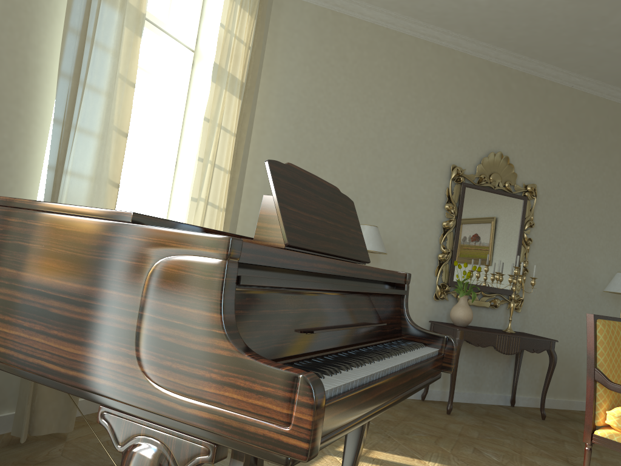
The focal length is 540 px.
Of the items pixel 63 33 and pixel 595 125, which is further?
pixel 595 125

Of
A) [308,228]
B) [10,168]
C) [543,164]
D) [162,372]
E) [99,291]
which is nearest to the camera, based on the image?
[162,372]

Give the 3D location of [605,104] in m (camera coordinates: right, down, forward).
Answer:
(3.34, -1.46, 6.08)

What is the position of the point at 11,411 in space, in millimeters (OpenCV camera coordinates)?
(-1615, 964, 2903)

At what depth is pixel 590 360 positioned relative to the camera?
332 centimetres

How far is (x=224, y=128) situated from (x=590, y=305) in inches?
178

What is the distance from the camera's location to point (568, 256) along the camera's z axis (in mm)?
5887

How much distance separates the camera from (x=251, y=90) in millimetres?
4303

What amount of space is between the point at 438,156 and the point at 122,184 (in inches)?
120

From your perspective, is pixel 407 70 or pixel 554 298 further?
pixel 554 298

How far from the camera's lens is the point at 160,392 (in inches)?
45.8

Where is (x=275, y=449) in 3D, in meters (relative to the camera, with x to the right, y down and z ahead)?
(-0.07, 0.42, 1.03)

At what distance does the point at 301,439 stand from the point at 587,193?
19.4ft

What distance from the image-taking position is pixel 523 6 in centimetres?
464

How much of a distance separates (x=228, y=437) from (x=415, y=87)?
472cm

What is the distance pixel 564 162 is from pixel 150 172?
4.39 m

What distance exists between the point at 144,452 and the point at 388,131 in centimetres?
438

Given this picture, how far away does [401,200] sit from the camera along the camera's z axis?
520cm

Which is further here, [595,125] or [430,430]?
[595,125]

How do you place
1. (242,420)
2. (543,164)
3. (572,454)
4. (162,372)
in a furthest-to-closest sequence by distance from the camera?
(543,164), (572,454), (162,372), (242,420)

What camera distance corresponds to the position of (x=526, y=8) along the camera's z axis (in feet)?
15.3

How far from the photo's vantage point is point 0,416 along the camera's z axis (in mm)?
2829

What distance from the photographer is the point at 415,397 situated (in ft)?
17.1
